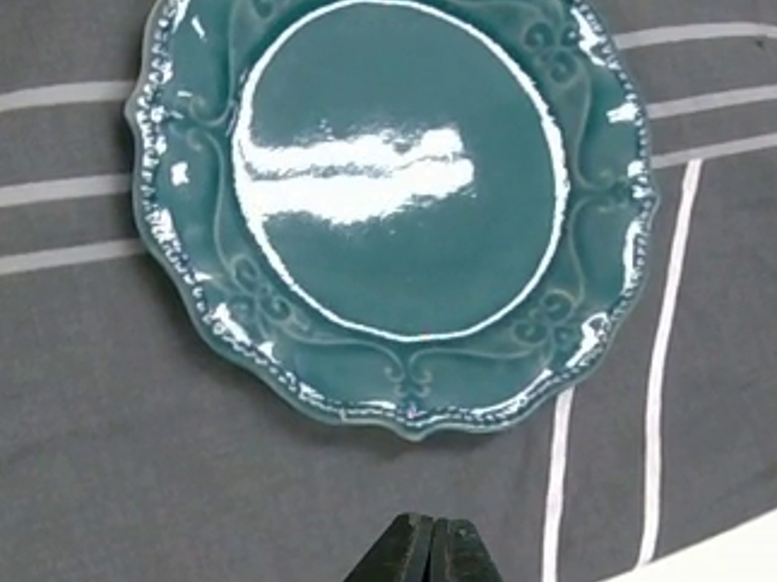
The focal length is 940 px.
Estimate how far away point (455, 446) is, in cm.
36.5
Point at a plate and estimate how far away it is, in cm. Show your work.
Position in the image: (398, 196)
Edges: (129, 113), (652, 206)
Size in pixels = sqrt((652 - 129)**2 + (206 - 113)**2) = 531 px
Real size ~ 20.2 cm
Distance from the camera = focal length * real size / size in pixels = 940 * 20.2 / 531 = 35.8 cm
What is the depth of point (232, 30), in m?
0.33
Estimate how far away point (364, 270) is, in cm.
34.9
